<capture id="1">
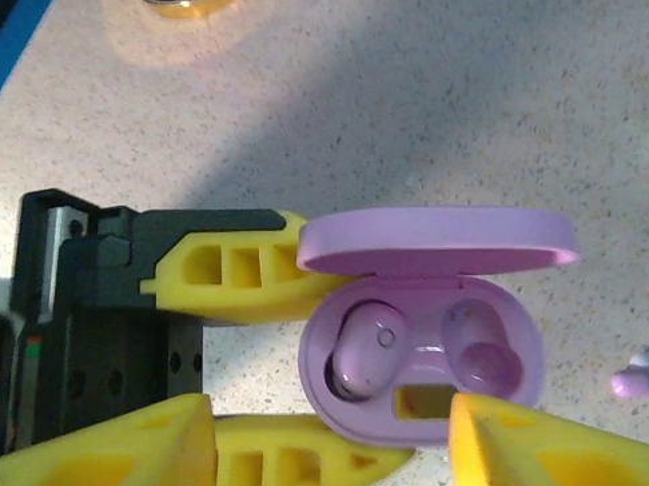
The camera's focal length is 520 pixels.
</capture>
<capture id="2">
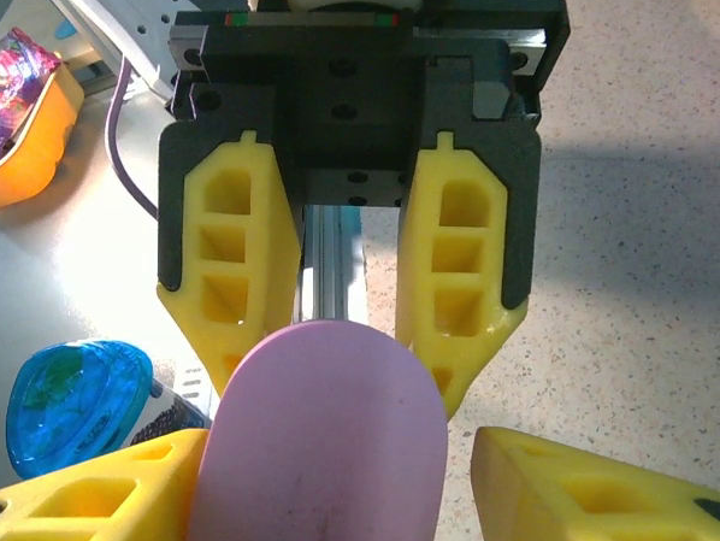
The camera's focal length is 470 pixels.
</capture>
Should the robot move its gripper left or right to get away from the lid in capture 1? left
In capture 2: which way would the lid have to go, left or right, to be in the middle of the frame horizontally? right
